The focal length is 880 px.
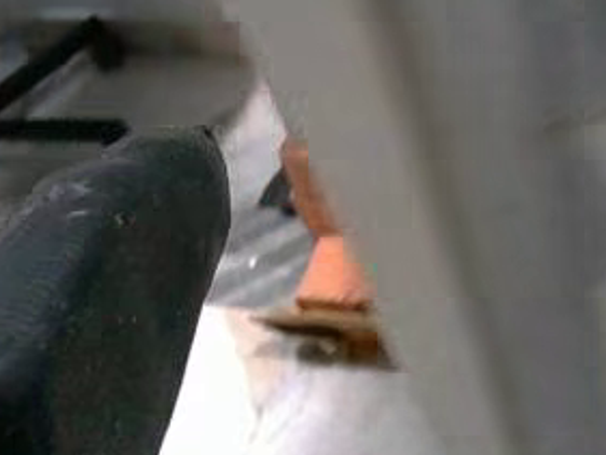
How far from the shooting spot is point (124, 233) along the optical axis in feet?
0.254

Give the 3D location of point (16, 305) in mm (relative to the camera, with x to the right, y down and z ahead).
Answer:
(-20, 5, 68)

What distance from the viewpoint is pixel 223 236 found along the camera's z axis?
0.108 meters

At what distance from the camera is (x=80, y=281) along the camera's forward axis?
0.071 metres

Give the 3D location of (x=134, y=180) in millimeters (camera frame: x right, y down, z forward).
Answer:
(-15, -5, 83)

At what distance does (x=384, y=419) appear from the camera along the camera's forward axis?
93.8 cm

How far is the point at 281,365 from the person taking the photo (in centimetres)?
102.7

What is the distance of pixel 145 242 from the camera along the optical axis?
0.266 ft

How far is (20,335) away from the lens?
0.066 m

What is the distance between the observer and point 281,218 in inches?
46.78

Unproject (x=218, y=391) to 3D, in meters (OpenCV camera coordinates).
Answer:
(-0.090, 0.180, 1.035)

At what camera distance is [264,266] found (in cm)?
114.1
